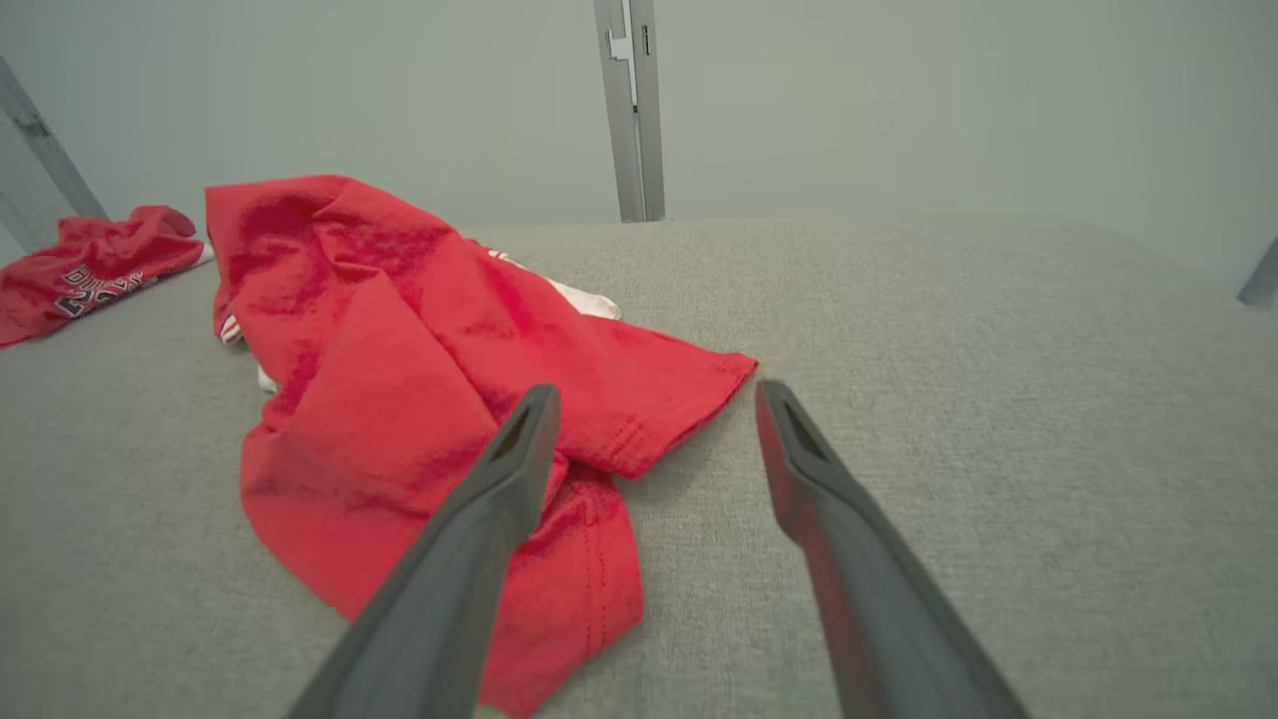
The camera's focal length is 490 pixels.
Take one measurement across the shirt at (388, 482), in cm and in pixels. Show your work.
Physical size: about 18.8 cm
Edge pixels: (332, 605), (492, 255)
Size in the image = sqrt((492 - 332)^2 + (605 - 255)^2) = 385 px
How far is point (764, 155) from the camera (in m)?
0.711
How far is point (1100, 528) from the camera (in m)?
0.172
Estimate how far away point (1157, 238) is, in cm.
70.3
